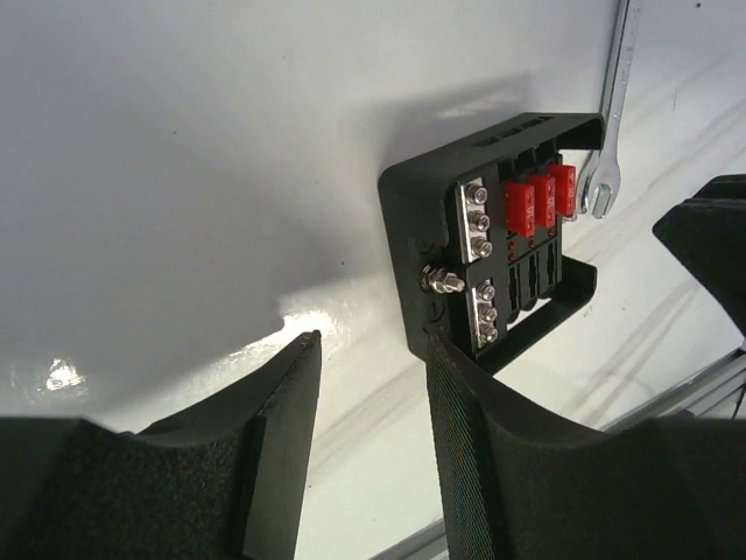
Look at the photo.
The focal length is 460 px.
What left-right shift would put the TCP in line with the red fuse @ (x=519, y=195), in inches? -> 2.3 inches right
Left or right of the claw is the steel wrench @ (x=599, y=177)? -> Right
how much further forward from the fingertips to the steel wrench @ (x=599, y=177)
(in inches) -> ~4.4 inches
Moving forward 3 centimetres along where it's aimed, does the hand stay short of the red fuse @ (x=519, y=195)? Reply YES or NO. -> YES
